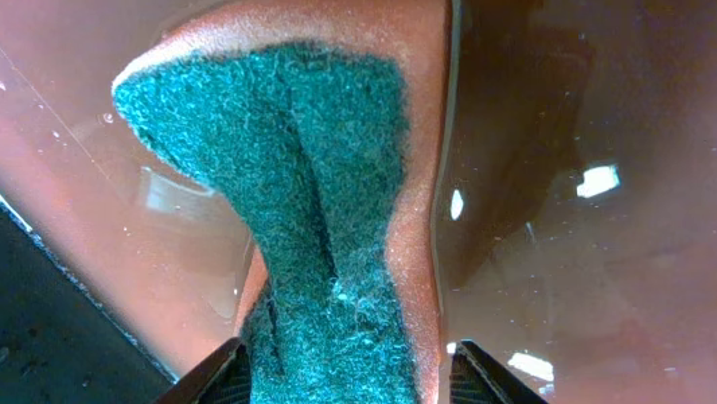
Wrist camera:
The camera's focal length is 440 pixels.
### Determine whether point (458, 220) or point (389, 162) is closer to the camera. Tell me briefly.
Looks like point (389, 162).

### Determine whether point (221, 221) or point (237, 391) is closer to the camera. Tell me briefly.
Looks like point (237, 391).

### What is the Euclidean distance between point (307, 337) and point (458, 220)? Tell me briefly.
That's roughly 0.041 m.

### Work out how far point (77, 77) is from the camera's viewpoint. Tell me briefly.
0.093 m.

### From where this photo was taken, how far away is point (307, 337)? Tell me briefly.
0.088 m from the camera.

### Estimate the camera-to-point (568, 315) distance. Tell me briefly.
About 0.106 m.

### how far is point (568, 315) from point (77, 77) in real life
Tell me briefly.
Estimated: 0.125 m.

